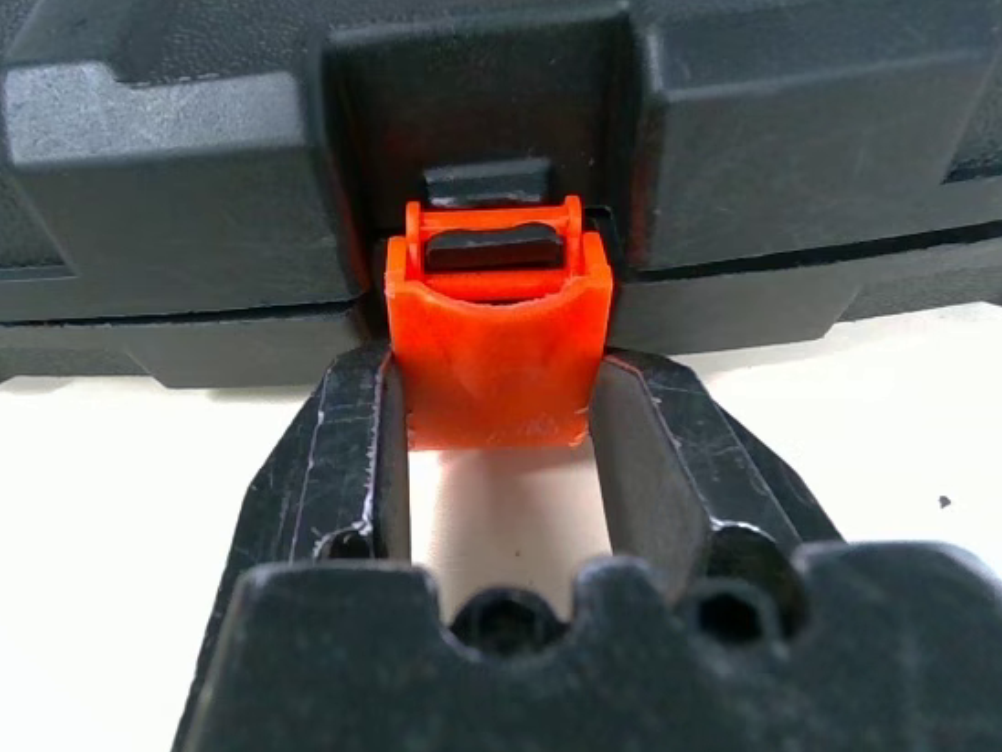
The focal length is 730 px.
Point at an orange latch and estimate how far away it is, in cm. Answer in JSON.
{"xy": [498, 341], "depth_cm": 9.6}
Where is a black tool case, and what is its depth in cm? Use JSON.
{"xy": [236, 75], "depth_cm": 8.3}
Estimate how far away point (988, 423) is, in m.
0.118
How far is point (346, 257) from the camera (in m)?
0.094
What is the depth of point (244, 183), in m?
0.085
